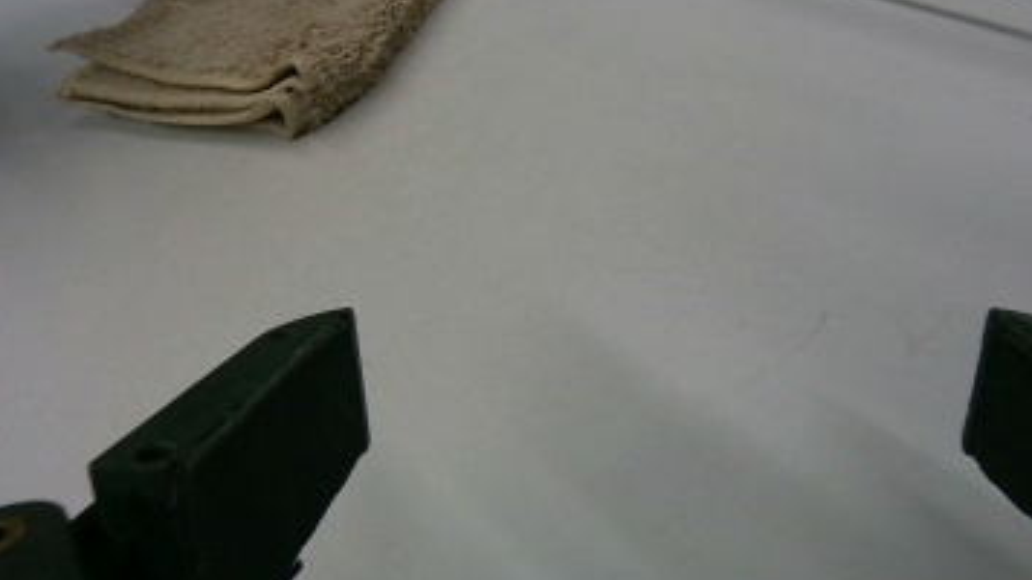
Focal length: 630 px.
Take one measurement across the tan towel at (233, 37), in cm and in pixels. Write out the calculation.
True size ≈ 13.1 cm
Opposite edges: (68, 37), (407, 37)
Size in the image = 407 - 68 = 339 px
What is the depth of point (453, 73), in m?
0.22
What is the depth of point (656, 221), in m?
0.16
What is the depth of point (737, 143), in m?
0.17
